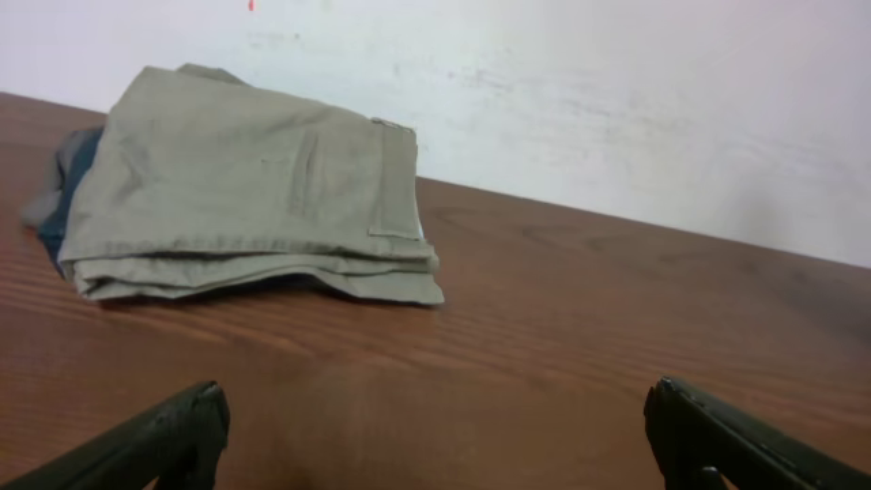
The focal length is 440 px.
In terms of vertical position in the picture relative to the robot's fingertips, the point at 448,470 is further down.
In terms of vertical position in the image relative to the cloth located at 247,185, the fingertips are further down.
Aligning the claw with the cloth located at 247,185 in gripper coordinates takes 6.1 inches left and 1.6 inches down.
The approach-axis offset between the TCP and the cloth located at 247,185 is 10.6 inches.
